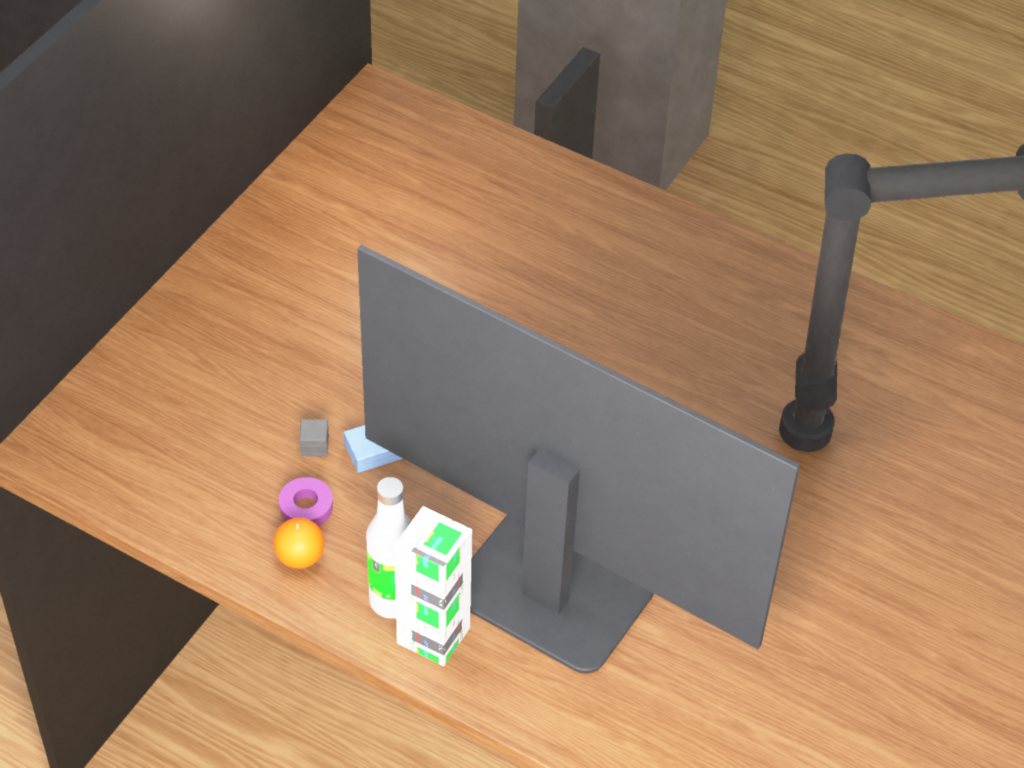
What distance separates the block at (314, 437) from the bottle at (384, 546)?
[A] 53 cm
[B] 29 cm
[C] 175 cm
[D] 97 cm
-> [B]
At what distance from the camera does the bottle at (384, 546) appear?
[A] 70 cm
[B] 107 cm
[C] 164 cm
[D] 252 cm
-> [D]
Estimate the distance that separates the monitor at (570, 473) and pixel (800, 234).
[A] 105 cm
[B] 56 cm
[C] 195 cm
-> [C]
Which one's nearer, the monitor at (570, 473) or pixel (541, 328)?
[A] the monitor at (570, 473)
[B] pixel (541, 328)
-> [A]
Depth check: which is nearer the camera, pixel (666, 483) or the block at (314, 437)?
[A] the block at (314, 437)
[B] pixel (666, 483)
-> [B]
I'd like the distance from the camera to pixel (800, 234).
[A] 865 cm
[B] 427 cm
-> [B]
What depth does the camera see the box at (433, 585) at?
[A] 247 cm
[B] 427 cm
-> [A]
